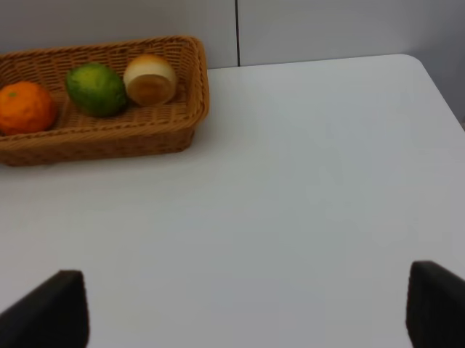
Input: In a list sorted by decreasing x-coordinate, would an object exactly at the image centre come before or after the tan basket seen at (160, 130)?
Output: before
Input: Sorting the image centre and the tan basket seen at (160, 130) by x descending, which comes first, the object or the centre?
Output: the centre
